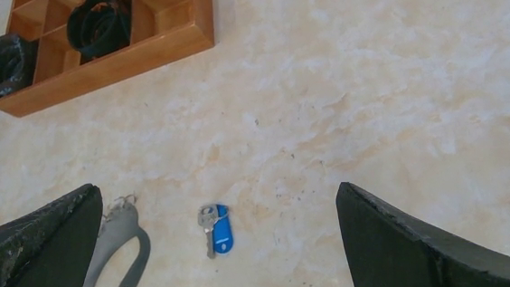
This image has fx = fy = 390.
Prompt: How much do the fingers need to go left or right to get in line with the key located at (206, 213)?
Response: 2.0 cm to the left

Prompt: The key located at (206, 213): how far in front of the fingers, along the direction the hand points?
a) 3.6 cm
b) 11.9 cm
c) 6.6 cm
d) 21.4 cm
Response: b)

